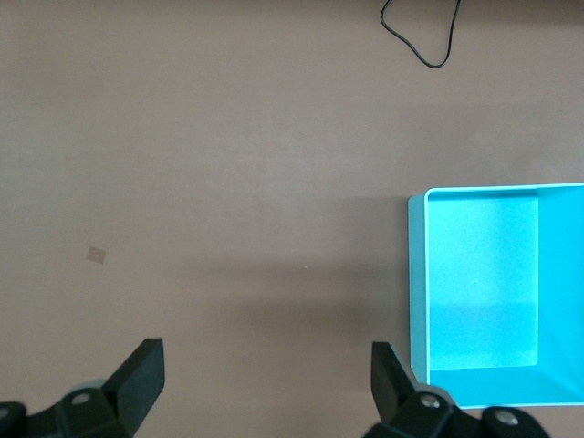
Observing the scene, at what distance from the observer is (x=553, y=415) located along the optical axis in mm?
599

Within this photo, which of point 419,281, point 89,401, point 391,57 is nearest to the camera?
point 89,401

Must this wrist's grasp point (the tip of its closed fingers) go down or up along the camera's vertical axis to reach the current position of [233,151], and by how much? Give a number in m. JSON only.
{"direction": "up", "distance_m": 0.174}

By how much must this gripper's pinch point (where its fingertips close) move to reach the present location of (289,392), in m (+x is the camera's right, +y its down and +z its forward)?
(0.003, 0.234, 0.434)

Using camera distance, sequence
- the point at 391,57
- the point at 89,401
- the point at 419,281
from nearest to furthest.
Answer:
the point at 89,401
the point at 419,281
the point at 391,57

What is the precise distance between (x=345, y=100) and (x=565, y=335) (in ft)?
1.67

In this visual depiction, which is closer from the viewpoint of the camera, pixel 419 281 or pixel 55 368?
pixel 419 281

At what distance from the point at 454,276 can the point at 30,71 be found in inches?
30.80

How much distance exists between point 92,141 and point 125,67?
0.13 meters

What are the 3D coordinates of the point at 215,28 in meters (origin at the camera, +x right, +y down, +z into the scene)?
(-0.129, -0.315, 0.576)

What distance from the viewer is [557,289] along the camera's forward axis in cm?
55.9

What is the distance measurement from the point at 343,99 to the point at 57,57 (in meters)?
0.47

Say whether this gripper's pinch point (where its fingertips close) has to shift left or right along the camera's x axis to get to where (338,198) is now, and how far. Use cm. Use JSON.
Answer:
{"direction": "right", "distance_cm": 8.3}

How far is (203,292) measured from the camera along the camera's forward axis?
59.1 cm

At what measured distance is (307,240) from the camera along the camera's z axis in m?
0.59

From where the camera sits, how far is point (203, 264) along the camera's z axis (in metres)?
0.59

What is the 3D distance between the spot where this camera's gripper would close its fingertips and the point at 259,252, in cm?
42.8

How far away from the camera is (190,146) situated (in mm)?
583

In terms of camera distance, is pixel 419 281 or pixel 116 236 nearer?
pixel 419 281

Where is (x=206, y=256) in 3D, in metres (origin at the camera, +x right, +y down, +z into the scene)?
(-0.146, 0.061, 0.589)

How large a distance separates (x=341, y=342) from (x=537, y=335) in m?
0.34

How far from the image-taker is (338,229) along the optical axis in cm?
58.9

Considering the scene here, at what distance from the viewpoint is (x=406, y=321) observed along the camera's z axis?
59.5 centimetres

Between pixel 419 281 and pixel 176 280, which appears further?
pixel 176 280

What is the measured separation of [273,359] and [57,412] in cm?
52.8

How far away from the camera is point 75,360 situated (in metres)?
0.59

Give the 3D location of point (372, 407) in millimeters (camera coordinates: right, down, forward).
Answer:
(134, 320, 600)
